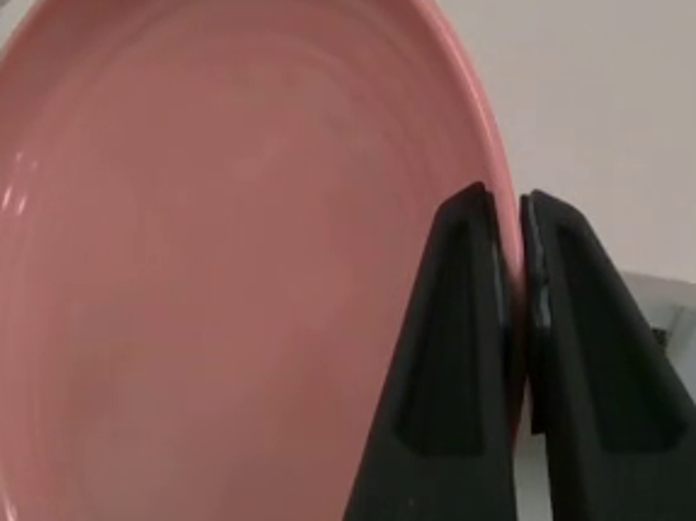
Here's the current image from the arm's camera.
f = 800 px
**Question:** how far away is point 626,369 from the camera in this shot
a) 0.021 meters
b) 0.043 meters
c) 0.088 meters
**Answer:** c

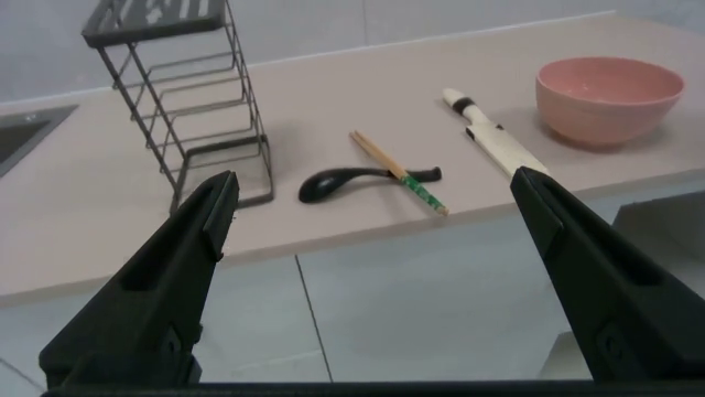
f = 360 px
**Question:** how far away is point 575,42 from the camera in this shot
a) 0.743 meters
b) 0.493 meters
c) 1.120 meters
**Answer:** a

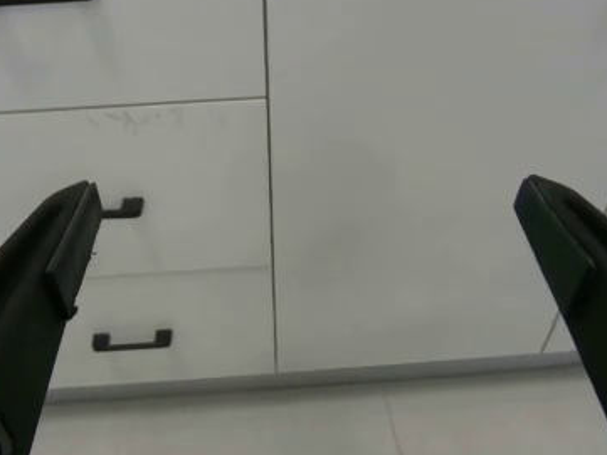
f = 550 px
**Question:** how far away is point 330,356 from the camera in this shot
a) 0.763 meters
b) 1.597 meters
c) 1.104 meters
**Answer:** a

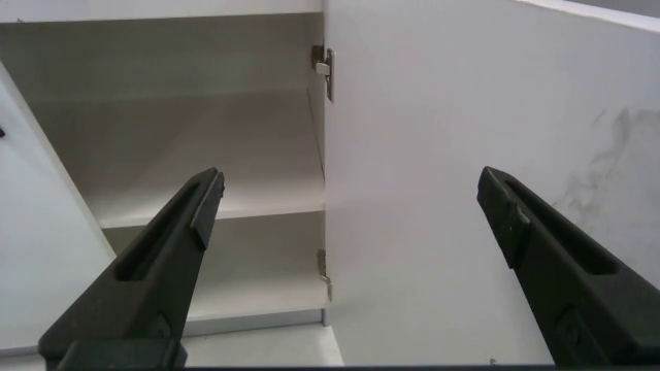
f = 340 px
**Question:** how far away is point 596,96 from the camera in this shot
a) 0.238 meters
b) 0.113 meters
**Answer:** b

